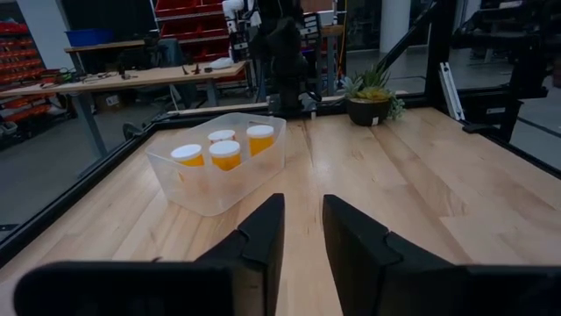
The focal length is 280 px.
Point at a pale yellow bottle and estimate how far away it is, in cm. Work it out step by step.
Position in the image: (224, 149)
Edges: (211, 157), (240, 154)
Size in the image = sqrt((240 - 211)**2 + (157 - 154)**2) = 29 px
Physical size ~ 4.2 cm
Depth = focal length * physical size / size in the image = 280 * 4.2 / 29 = 40.6 cm
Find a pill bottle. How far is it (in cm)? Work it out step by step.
Position in the image: (259, 132)
Edges: (249, 141), (273, 137)
Size in the image = sqrt((273 - 249)**2 + (141 - 137)**2) = 24 px
Physical size ~ 4.0 cm
Depth = focal length * physical size / size in the image = 280 * 4.0 / 24 = 46.7 cm
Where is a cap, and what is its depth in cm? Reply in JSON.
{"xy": [188, 152], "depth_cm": 42.0}
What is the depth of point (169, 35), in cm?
353.0
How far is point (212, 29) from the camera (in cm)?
353.3
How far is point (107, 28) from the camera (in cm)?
354.5
